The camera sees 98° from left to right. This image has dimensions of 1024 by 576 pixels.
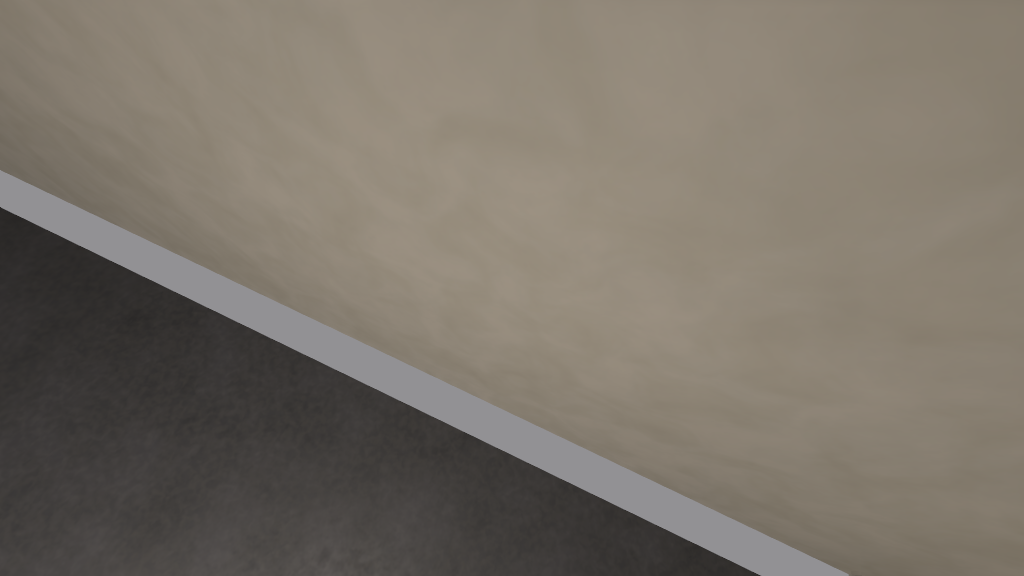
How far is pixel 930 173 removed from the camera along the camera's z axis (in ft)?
2.66

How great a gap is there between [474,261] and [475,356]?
95.1cm

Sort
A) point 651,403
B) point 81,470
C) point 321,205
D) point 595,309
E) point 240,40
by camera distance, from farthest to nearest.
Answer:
point 81,470, point 651,403, point 321,205, point 595,309, point 240,40

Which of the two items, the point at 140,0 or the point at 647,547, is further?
the point at 647,547

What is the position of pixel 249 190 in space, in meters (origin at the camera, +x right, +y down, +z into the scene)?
(-1.169, -0.434, 1.992)

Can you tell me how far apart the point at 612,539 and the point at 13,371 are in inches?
154.64

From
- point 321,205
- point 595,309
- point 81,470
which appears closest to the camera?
point 595,309

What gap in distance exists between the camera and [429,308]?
7.325 feet

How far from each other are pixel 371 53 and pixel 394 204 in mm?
578

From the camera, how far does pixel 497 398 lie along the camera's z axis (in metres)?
2.98

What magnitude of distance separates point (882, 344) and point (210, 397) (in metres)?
3.46

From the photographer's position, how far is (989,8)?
2.014 feet

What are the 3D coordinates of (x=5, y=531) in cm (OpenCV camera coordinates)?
(-276.0, 132.7, 243.9)

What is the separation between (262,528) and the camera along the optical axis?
8.562 ft

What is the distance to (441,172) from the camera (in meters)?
1.36

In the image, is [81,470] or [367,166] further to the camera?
[81,470]

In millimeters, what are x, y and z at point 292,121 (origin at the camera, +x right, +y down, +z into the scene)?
(-715, -543, 1458)

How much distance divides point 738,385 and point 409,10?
1.57 m

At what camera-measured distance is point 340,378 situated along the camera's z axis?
3084 mm

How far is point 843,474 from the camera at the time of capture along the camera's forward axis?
186.4 centimetres

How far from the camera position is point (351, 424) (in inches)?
116.20

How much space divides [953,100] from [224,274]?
3792 millimetres

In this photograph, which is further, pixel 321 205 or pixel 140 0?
pixel 321 205
